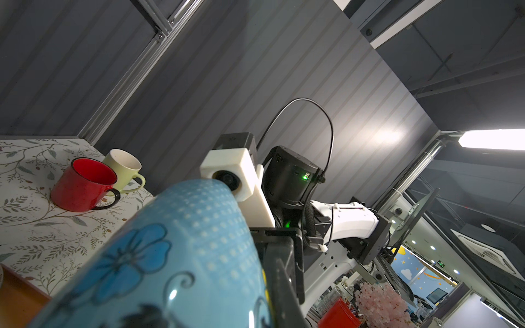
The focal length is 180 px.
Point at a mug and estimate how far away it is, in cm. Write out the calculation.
Location: (77, 189)
Opposite edges: (81, 157), (87, 210)
Span in the image = √((87 − 81)² + (210 − 157)²) = 53 px
Actual span ≈ 11.5 cm
Distance from the camera = focal length × actual span / span in the image = 180 × 11.5 / 53 = 39.1 cm
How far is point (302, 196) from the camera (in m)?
0.238
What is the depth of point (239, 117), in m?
0.695
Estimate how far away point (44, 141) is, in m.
0.496
